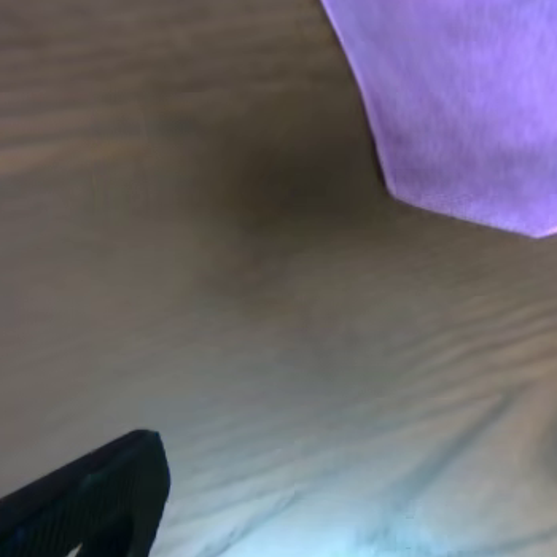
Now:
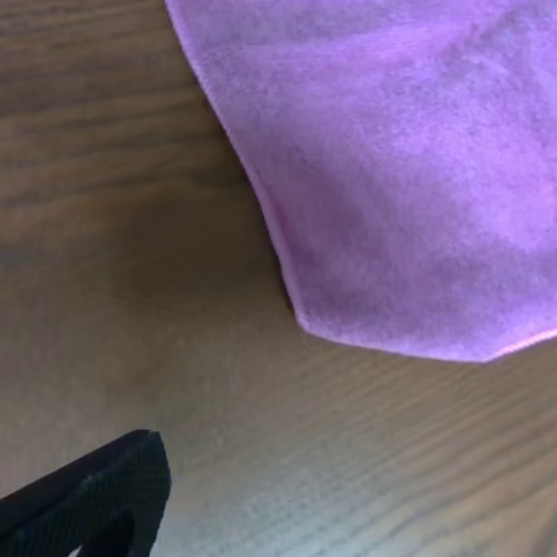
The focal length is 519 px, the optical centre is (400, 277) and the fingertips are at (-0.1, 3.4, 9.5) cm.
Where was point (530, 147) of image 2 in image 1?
out of view
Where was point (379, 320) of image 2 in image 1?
[451, 189]
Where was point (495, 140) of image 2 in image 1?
out of view
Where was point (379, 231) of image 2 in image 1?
[456, 120]
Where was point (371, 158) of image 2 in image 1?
[452, 65]
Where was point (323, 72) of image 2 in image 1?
out of view
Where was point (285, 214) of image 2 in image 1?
[381, 104]
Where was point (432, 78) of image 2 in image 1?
[507, 0]
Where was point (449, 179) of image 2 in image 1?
[517, 85]
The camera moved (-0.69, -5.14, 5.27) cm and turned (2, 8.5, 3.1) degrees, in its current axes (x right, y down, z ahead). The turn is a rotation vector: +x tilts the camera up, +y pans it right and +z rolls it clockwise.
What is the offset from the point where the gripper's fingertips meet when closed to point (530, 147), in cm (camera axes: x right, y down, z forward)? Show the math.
Match in image 1: out of view, so can't triangulate
Depth ~ 24.5 cm
Right of the camera = (x - centre x) * depth / focal length = (530 - 400) * 24.5 / 519 = 6.1 cm
Down from the camera = (y - centre y) * depth / focal length = (147 - 277) * 24.5 / 519 = -6.1 cm
From the fingertips = (right, down, depth) - fingertips = (6.1, -6.1, 24.5) - (-0.1, 3.4, 9.5) = (6.2, -9.5, 15.0) cm
Between the fingers? no
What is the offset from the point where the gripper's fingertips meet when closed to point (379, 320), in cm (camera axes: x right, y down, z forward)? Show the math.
Match in image 1: (451, 189)
Lens distortion: small
Without the rotation = (451, 189) rotated by (-2, -8.5, -3.1) degrees = (369, 207)
Shift in y = 207 - 320 = -113 px
Pixels from centre = 207 - 277 = -70 px
Depth = (focal length * move down - pixels from centre * move ahead) / shift = (519 * (-5.14) - (-70) * 5.27) / (-113) = (-2667.66 - (-368.9)) / (-113) = -2298.76 / (-113) = 20.3 cm
Right of the camera = (x - centre x) * depth / focal length = (379 - 400) * 20.3 / 519 = -0.8 cm
Down from the camera = (y - centre y) * depth / focal length = (320 - 277) * 20.3 / 519 = 1.7 cm
From the fingertips = (right, down, depth) - fingertips = (-0.8, 1.7, 20.3) - (-0.1, 3.4, 9.5) = (-0.7, -1.7, 10.8) cm
Between the fingers? no
